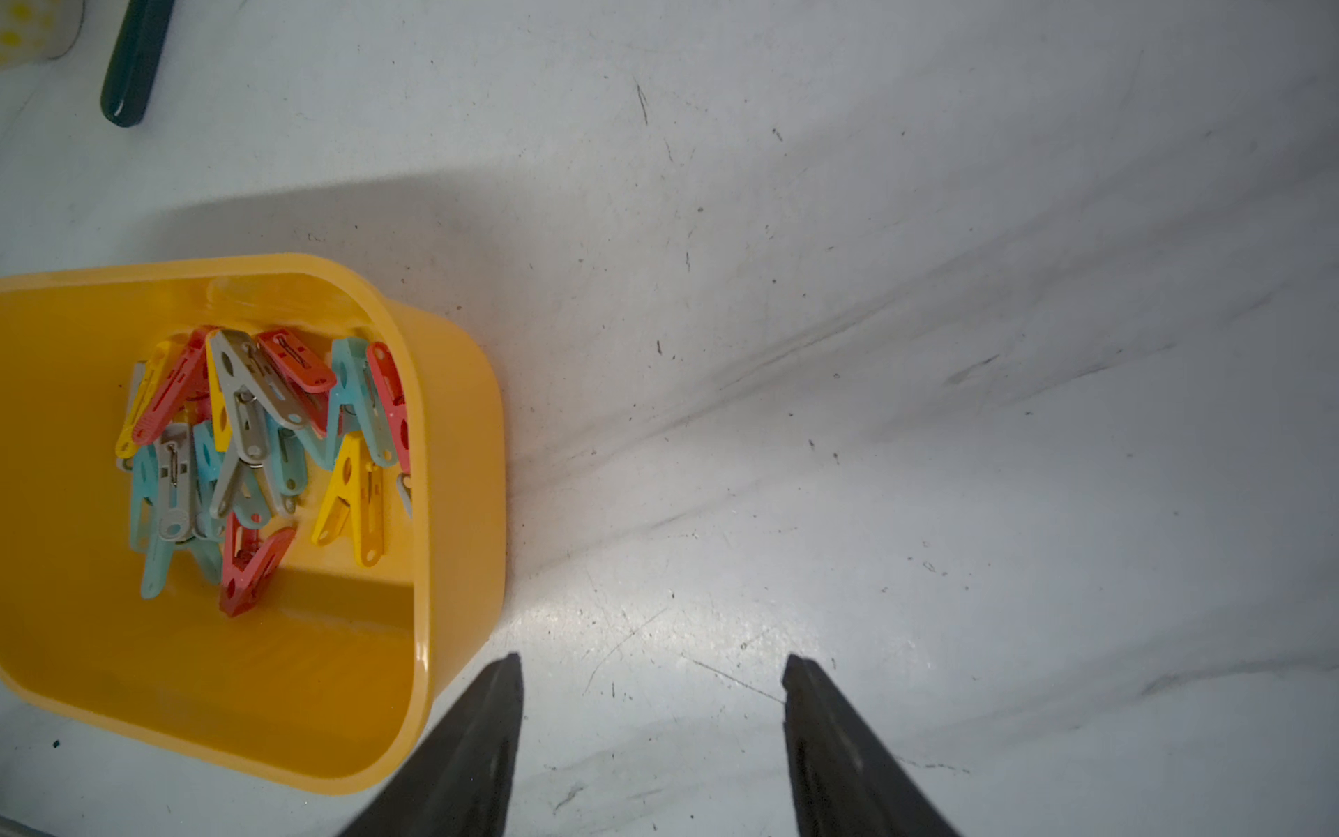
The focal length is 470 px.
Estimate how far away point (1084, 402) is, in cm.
14.6
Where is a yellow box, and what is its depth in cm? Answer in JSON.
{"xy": [290, 692], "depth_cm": 19.4}
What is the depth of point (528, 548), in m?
0.202
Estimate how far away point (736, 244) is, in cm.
17.1
